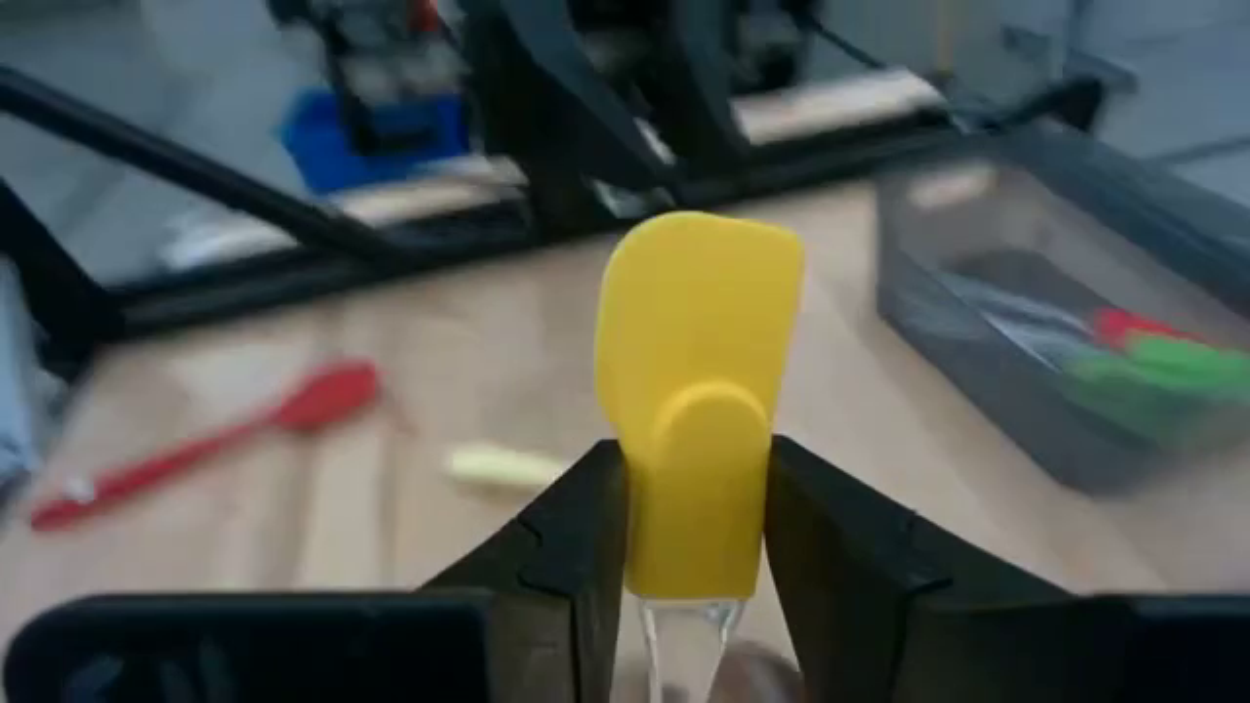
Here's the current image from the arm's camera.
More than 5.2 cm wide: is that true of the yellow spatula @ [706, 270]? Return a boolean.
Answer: False
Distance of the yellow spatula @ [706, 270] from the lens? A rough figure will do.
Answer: Around 9 cm
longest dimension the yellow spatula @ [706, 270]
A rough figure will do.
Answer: Around 6 cm
